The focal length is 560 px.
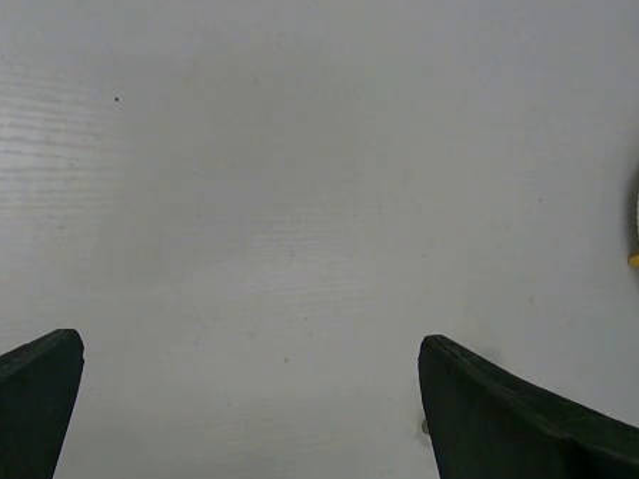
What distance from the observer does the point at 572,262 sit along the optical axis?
40.8cm

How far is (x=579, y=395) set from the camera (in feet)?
1.312

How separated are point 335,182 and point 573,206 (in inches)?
7.46

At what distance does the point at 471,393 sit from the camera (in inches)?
4.45

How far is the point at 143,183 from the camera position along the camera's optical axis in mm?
282

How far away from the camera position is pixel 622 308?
42.6cm

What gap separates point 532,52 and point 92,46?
0.294 m

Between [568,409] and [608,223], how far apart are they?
37.4 centimetres

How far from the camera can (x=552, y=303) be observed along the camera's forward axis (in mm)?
396

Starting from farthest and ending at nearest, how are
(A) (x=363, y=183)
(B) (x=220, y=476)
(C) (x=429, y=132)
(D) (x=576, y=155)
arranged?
1. (D) (x=576, y=155)
2. (C) (x=429, y=132)
3. (A) (x=363, y=183)
4. (B) (x=220, y=476)

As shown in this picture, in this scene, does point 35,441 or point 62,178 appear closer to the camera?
point 35,441

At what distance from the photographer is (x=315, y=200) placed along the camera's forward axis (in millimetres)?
324

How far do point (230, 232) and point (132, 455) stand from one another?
125 millimetres

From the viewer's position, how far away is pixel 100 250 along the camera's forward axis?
10.58 inches

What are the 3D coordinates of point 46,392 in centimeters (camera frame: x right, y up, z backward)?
(-6.2, -3.5, -12.0)

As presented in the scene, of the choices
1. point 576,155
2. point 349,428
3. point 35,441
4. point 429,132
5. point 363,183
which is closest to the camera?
point 35,441

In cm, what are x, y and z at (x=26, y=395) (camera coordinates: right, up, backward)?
(-6.1, -3.3, -11.0)

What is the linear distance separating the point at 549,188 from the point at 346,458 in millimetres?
232

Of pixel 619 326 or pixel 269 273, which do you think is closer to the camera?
pixel 269 273

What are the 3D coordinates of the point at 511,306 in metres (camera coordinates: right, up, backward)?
(0.126, -0.045, -0.380)

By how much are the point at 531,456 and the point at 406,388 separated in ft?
0.846

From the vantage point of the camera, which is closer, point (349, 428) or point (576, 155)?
point (349, 428)

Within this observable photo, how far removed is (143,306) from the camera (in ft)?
0.902
